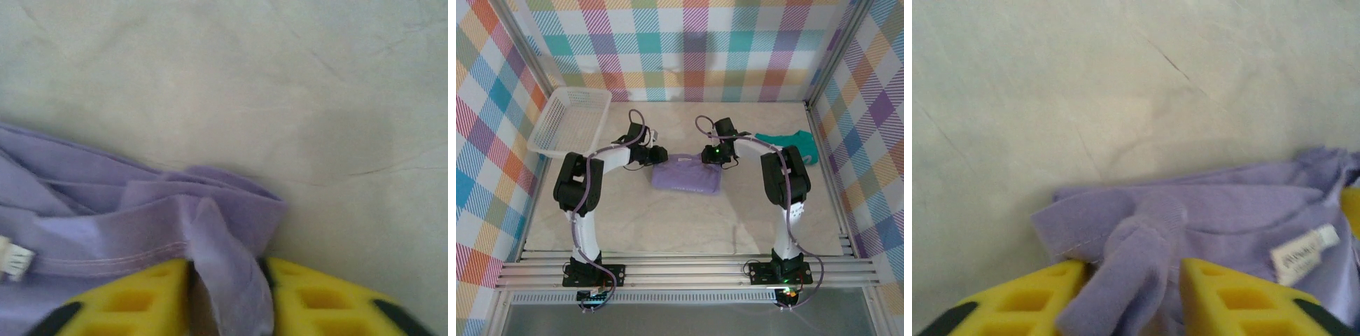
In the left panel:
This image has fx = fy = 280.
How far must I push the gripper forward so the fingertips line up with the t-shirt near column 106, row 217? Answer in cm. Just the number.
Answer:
2
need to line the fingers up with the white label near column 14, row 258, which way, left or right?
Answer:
left
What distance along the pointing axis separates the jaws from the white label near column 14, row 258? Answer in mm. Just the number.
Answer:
14
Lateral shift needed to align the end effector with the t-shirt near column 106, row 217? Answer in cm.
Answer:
5 to the left
